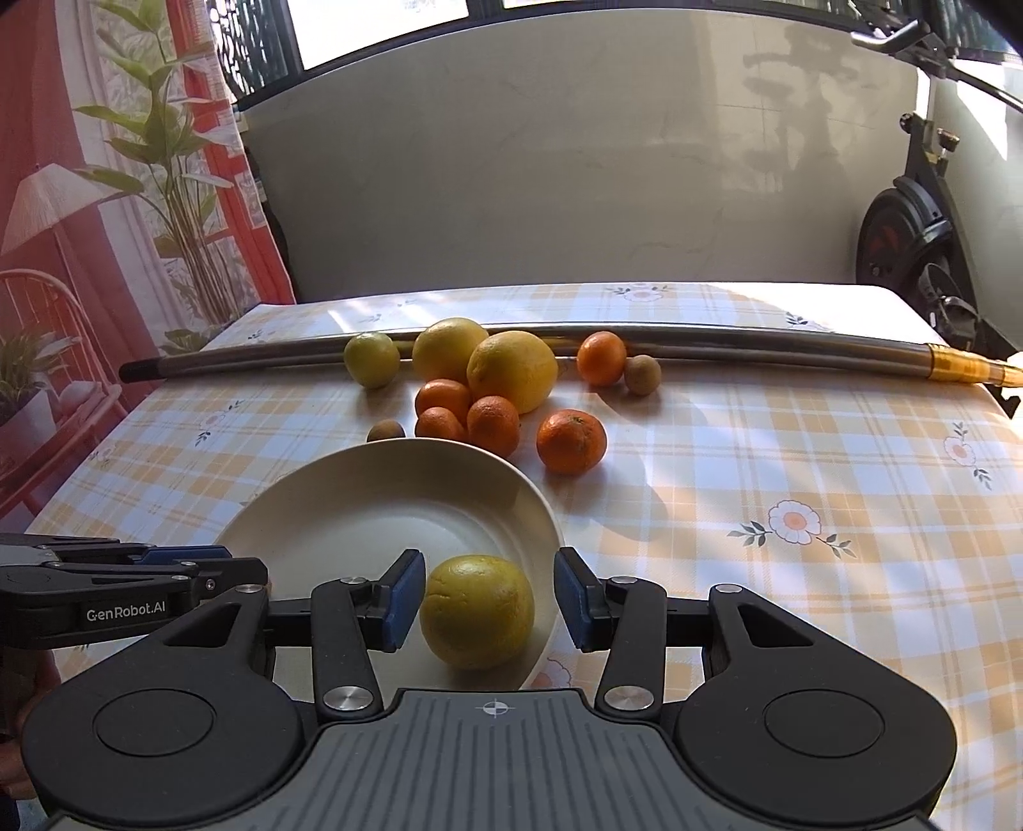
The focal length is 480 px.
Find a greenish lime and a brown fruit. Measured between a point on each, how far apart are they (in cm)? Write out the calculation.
Greenish lime: at (371, 360), depth ~ 38.6 cm
Brown fruit: at (641, 374), depth ~ 32.2 cm
Difference across the image ~ 20.5 cm
Depth difference = 38.6 - 32.2 = 6.4 cm
Distance = sqrt(difference across the image**2 + depth difference**2) = sqrt(20.5**2 + 6.4**2) = 21.5 cm
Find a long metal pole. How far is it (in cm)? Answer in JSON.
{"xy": [736, 349], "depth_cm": 32.9}
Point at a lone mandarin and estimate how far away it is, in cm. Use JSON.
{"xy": [601, 358], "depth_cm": 33.3}
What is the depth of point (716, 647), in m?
0.072
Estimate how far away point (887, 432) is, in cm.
24.8
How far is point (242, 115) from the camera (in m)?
1.330
